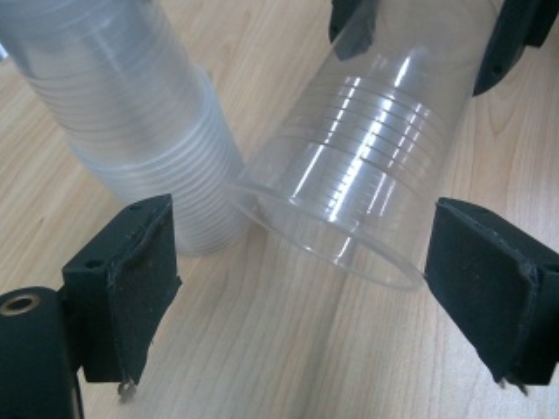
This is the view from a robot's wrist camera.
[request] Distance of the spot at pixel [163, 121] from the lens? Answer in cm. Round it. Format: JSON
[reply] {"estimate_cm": 15}
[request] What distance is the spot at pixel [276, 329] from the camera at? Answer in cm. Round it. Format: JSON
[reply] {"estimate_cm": 20}
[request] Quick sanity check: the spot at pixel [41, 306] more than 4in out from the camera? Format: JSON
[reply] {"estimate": false}
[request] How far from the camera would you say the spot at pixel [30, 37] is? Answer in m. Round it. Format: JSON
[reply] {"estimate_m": 0.11}
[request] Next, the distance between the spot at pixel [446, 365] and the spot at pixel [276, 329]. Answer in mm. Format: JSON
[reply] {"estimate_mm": 84}
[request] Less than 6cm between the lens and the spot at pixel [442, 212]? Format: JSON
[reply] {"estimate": false}
